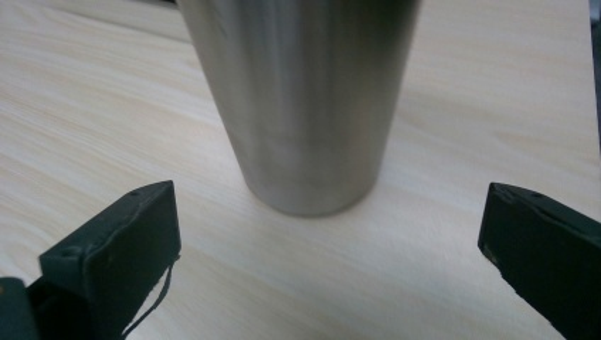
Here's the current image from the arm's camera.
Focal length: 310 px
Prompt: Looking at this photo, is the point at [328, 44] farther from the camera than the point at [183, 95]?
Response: No.

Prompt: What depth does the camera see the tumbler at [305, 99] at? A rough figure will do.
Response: 11 cm.

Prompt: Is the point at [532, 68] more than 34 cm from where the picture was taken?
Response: No.

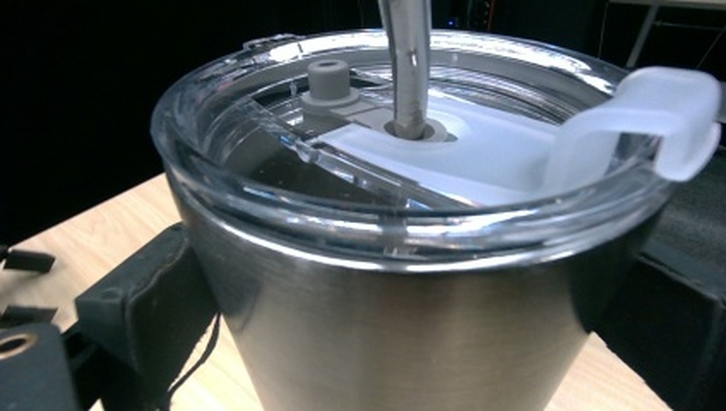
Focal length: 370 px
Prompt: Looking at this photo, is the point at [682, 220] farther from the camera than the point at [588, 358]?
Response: Yes.

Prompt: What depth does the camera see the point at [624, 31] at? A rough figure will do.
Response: 140 cm.

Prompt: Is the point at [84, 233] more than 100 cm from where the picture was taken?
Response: No.

